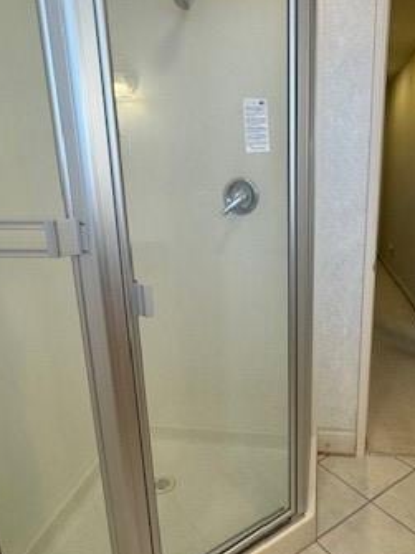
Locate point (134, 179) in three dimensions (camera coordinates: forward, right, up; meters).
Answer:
(1.24, -0.19, 0.27)

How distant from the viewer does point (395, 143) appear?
4.83 m

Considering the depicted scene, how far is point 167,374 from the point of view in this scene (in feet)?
5.49

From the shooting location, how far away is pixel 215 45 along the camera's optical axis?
4.99 feet

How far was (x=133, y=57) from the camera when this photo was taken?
1.36 meters

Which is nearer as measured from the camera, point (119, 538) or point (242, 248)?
point (119, 538)

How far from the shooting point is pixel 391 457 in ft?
6.03

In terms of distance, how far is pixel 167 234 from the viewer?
62.5 inches

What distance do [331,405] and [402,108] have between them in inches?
160

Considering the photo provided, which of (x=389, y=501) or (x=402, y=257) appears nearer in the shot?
(x=389, y=501)

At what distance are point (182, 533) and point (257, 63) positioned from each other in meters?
1.54

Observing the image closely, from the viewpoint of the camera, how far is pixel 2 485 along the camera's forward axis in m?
1.30

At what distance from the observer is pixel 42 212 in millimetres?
1214

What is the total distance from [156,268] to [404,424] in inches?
60.7

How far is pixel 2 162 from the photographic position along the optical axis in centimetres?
123

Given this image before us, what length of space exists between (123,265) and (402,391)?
2.08m

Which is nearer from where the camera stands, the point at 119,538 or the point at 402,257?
the point at 119,538

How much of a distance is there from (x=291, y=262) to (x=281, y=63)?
575 mm

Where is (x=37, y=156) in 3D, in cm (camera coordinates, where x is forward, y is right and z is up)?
(114, -42, 30)

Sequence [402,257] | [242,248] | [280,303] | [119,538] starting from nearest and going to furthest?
1. [119,538]
2. [280,303]
3. [242,248]
4. [402,257]

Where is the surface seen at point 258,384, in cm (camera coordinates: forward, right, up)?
(169, 22, -44)

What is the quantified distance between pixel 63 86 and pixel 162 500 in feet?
4.14

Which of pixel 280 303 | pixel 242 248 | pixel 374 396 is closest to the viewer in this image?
pixel 280 303
